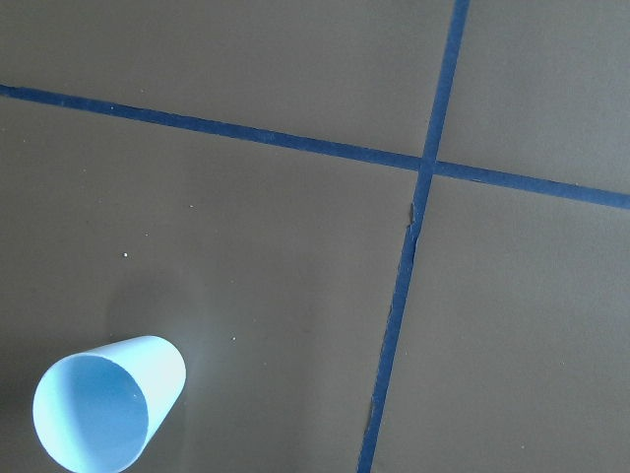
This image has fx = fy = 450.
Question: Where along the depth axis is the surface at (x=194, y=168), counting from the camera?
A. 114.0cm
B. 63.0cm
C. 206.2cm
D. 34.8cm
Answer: D

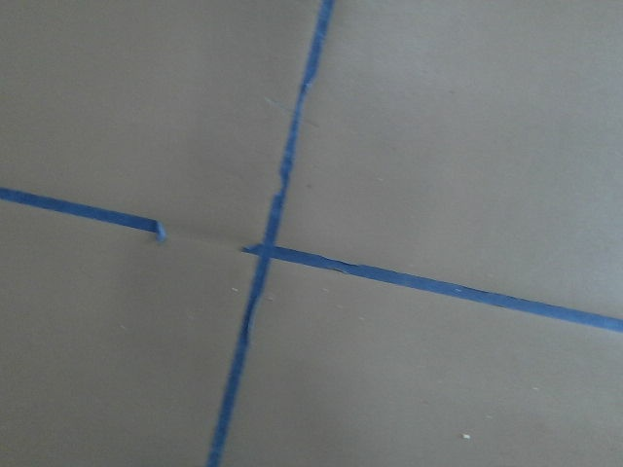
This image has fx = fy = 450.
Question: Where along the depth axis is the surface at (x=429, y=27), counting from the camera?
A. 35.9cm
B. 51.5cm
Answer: A

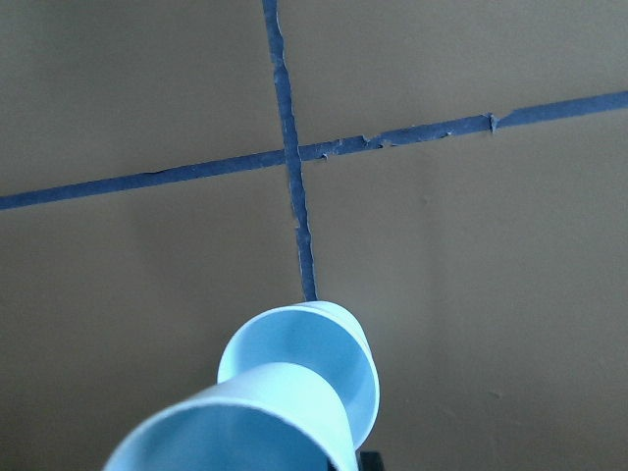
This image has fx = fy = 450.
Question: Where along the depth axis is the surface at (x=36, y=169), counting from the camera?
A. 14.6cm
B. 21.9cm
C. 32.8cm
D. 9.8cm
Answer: C

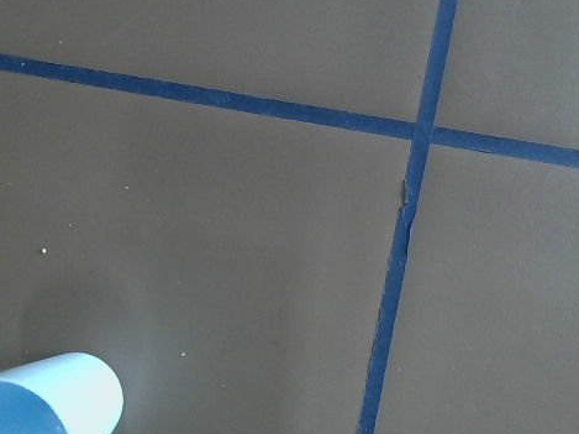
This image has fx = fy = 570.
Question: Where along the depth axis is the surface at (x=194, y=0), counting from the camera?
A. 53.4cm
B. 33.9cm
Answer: B

